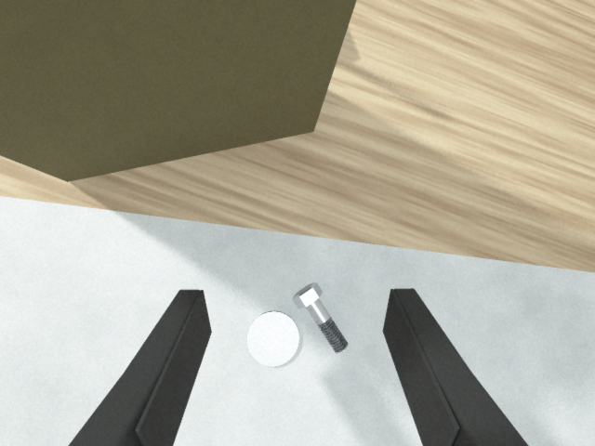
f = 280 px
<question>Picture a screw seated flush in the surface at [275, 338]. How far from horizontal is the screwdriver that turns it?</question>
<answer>90 degrees</answer>
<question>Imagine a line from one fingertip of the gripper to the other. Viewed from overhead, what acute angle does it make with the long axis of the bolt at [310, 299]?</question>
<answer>57 degrees</answer>
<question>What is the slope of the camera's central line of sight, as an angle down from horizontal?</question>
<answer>80 degrees</answer>
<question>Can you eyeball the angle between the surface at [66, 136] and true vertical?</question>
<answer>0 degrees</answer>
